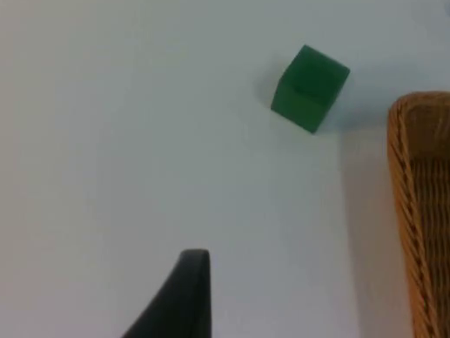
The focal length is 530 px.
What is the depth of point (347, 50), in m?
0.558
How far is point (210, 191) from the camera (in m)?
0.466
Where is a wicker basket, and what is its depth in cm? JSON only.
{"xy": [443, 133], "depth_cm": 47.7}
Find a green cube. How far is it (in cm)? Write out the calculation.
Location: (312, 83)
Endpoints: (290, 119), (326, 56)
Size in pixels = sqrt((326 - 290)^2 + (119 - 56)^2) = 73 px
Physical size: about 6.6 cm
Depth = focal length * physical size / size in pixels = 530 * 6.6 / 73 = 47.9 cm
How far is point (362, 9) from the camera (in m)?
0.589
